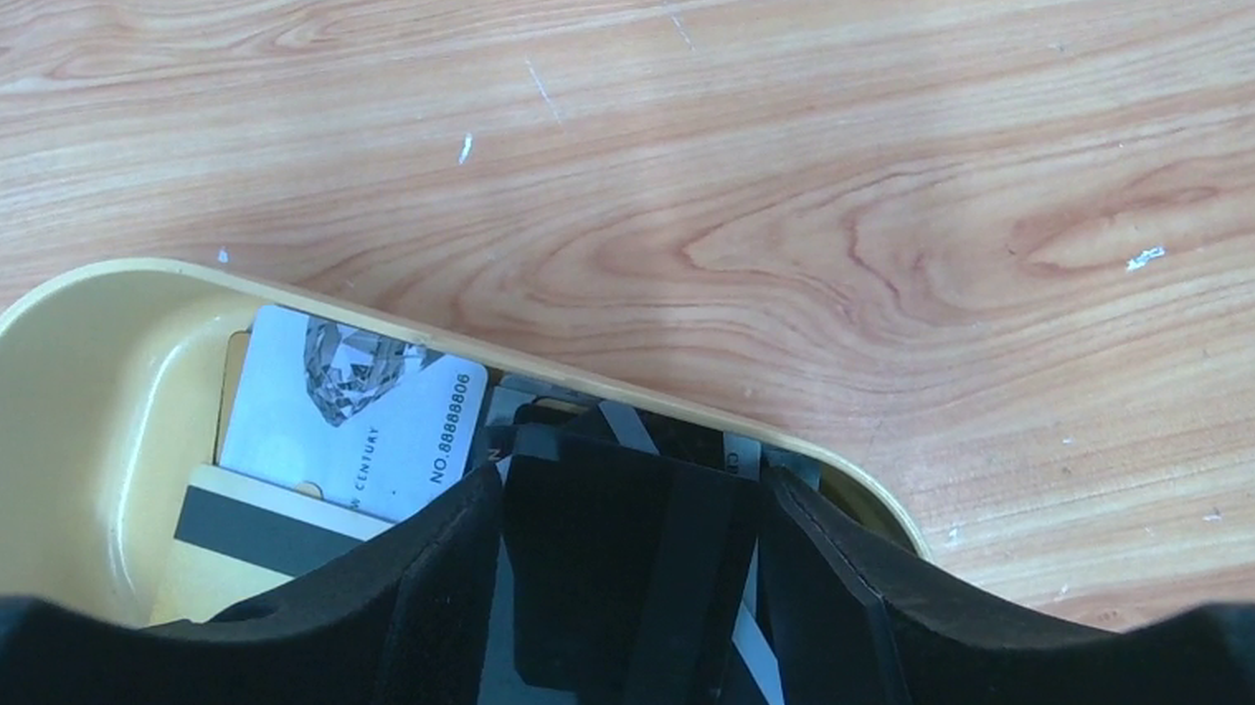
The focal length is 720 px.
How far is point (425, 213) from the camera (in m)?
0.17
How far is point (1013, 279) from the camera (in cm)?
17.1
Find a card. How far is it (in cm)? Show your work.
Position in the image: (355, 408)
Endpoints: (237, 386), (470, 451)
Span in the image = sqrt((470 - 237)^2 + (451 - 386)^2) = 242 px
True span ≈ 5.4 cm
Depth = focal length * true span / span in the image = 720 * 5.4 / 242 = 16.1 cm
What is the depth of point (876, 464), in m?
0.17
